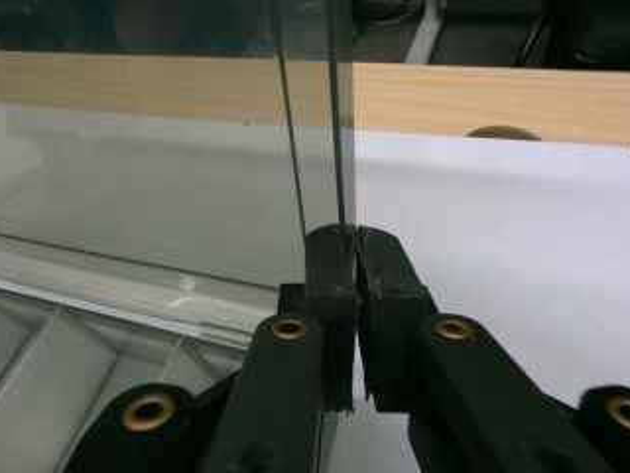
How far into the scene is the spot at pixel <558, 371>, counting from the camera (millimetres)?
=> approximately 149 millimetres
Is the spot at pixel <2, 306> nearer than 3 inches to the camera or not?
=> no
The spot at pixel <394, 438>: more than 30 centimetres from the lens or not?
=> no
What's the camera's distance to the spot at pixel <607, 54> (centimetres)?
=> approximately 63.6 centimetres
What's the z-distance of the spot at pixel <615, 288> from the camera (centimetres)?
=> approximately 16.3 centimetres
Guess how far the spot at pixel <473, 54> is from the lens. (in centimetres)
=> approximately 131.9 centimetres
